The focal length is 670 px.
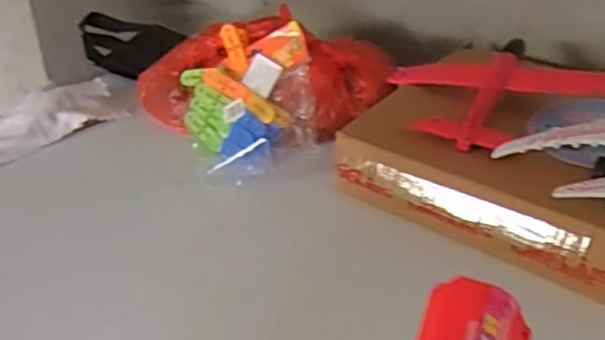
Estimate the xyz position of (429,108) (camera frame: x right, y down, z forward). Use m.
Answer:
(0.128, -0.062, 0.682)

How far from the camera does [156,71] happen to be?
0.840 m

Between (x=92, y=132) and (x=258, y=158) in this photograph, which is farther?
(x=92, y=132)

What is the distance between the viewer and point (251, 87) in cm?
75.0

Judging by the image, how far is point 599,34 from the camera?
32.09 inches

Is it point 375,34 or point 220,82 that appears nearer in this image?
point 220,82

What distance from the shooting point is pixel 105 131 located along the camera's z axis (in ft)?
2.632

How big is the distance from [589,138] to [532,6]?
323mm

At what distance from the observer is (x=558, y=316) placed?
53.6 cm

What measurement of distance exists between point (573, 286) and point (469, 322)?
0.294m

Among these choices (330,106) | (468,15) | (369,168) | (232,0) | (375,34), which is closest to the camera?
(369,168)

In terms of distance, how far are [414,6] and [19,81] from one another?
2.354 ft

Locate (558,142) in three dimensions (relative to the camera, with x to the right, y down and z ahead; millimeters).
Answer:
(224, -24, 598)

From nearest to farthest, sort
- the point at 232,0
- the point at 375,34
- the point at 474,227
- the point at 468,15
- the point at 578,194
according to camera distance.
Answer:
1. the point at 578,194
2. the point at 474,227
3. the point at 468,15
4. the point at 375,34
5. the point at 232,0

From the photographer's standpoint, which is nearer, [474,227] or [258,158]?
[474,227]

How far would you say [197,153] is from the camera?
0.729m

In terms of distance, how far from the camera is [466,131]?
632 mm

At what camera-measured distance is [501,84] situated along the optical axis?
0.696 metres

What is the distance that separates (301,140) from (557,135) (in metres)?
0.246

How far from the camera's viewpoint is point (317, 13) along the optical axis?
1.030 meters

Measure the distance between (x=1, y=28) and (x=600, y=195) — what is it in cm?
97.1

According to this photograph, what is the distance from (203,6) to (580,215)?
34.11 inches

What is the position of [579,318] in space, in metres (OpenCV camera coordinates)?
(0.216, 0.116, 0.535)
